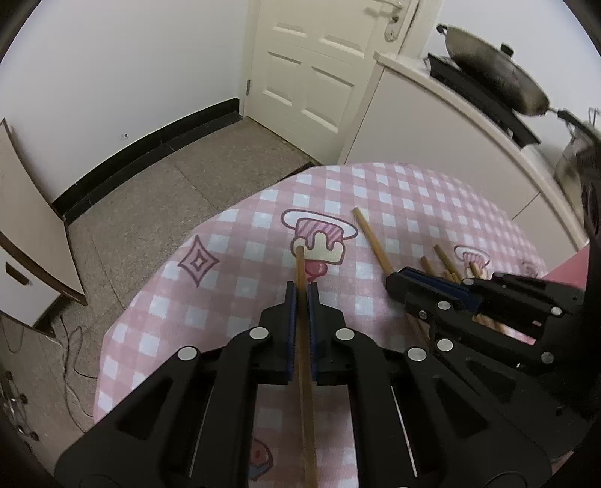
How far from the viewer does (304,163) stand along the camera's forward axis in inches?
49.80

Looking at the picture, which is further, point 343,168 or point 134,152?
point 134,152

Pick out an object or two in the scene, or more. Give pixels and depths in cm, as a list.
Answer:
- cream counter [451, 124]: 32.0 cm
- pink-and-white checked tablecloth [413, 195]: 20.4 cm
- white panelled door [312, 86]: 99.5 cm
- speckled floor [158, 195]: 96.7 cm
- single wooden chopstick [301, 270]: 13.6 cm

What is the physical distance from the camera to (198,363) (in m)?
0.063

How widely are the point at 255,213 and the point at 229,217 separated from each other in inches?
0.74

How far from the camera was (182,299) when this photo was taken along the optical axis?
115mm

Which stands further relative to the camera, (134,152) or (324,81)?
(134,152)

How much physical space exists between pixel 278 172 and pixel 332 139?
0.330 metres

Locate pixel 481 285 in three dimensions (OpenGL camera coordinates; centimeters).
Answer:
(10.4, -3.1, -10.2)

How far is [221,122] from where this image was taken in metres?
1.351

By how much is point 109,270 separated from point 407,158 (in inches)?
44.31

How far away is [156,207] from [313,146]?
888 mm

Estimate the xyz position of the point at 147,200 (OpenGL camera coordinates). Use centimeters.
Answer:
(-75.0, 15.1, -94.0)

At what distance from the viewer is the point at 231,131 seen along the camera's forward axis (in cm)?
131.6

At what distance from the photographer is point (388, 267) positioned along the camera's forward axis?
0.150 metres

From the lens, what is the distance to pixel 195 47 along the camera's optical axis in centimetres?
84.4

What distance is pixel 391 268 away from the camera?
0.494ft
